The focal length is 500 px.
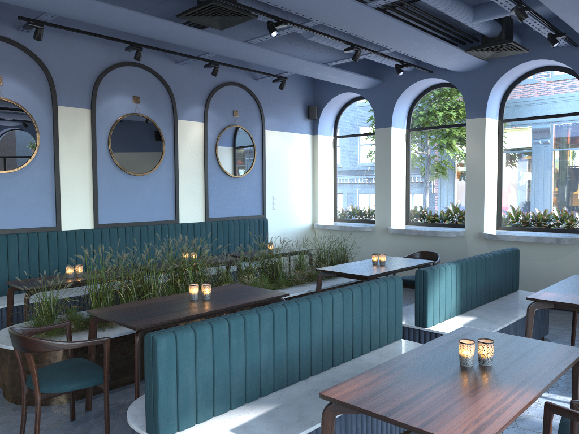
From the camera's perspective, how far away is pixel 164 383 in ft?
7.79

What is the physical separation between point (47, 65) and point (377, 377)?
5.58 metres

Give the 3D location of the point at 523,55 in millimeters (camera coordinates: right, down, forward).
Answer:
(3234, -2240, 6935)

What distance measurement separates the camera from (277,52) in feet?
21.9

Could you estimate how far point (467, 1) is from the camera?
6.08 metres

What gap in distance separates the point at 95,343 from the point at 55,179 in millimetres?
3644

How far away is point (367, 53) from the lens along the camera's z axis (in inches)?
271

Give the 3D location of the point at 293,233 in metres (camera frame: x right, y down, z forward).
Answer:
(0.08, 0.30, 9.28)

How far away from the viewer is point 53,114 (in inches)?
239

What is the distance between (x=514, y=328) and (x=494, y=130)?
3.90 metres

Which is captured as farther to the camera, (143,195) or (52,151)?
(143,195)

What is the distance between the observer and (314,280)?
6.22 meters

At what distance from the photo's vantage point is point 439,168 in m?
8.38

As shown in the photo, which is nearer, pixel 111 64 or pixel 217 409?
pixel 217 409

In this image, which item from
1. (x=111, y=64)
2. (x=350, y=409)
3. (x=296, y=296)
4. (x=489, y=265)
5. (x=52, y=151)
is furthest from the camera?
(x=111, y=64)

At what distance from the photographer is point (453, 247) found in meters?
7.76

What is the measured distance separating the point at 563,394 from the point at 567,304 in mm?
747

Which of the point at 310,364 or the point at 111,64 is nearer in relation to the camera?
the point at 310,364

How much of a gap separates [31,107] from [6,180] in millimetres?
909

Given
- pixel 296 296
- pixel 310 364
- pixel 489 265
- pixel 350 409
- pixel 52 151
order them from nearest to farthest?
pixel 350 409 < pixel 310 364 < pixel 489 265 < pixel 296 296 < pixel 52 151

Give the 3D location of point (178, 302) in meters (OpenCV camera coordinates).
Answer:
(-0.87, 0.67, 3.94)

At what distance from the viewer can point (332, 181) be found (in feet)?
32.5

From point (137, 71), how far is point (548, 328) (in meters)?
6.01
